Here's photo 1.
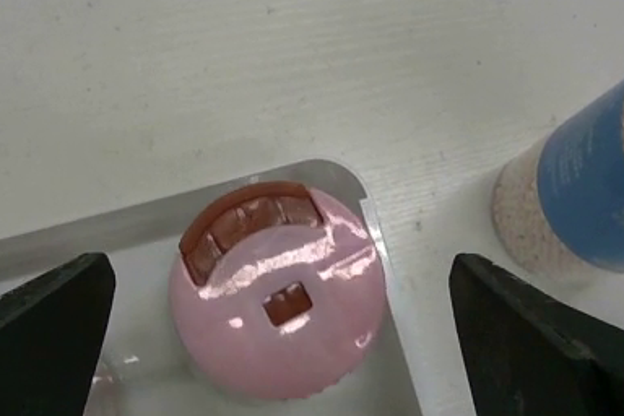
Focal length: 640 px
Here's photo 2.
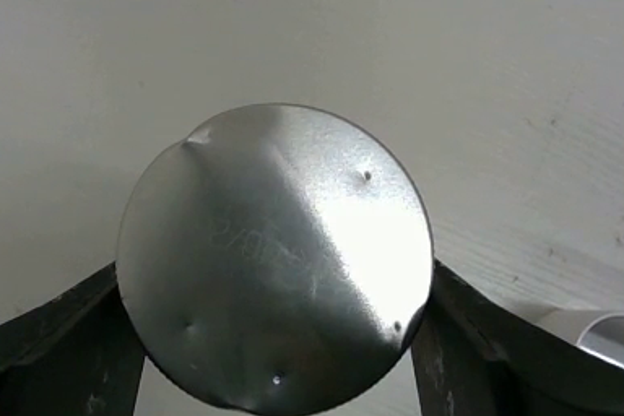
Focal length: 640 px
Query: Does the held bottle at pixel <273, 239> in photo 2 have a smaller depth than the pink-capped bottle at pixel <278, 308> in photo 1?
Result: yep
